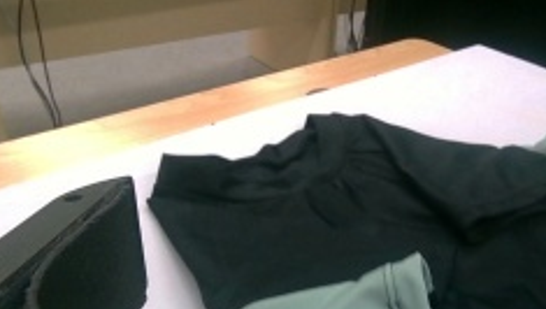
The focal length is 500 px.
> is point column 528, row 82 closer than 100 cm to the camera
yes
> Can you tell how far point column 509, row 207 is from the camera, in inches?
~10.8 in
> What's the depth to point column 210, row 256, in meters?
~0.263 m
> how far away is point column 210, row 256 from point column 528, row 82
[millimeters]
~437 mm
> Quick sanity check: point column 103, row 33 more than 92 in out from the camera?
no
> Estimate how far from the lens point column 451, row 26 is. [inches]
~50.5 in
